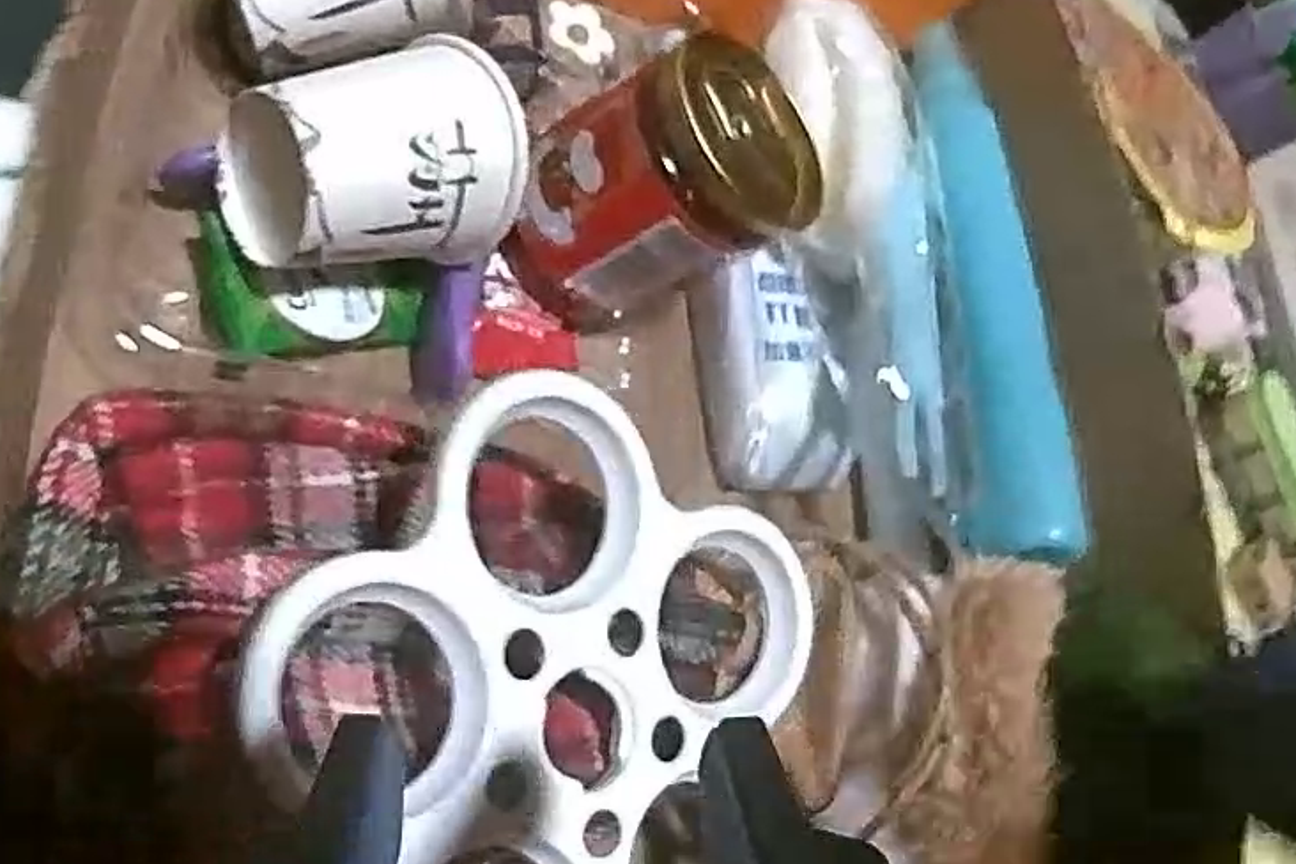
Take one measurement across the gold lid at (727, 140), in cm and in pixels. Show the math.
True span: about 4.7 cm
Edges: (675, 44), (780, 238)
Span in the image = sqrt((780 - 675)^2 + (238 - 44)^2) = 221 px
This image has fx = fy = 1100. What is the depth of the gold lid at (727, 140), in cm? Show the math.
Depth = focal length * true span / span in the image = 1100 * 4.7 / 221 = 23.4 cm
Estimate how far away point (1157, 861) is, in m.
0.214
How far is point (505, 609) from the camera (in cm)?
16.8
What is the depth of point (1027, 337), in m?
0.264
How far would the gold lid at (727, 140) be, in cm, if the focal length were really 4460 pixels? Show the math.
Depth = focal length * true span / span in the image = 4460 * 4.7 / 221 = 94.9 cm
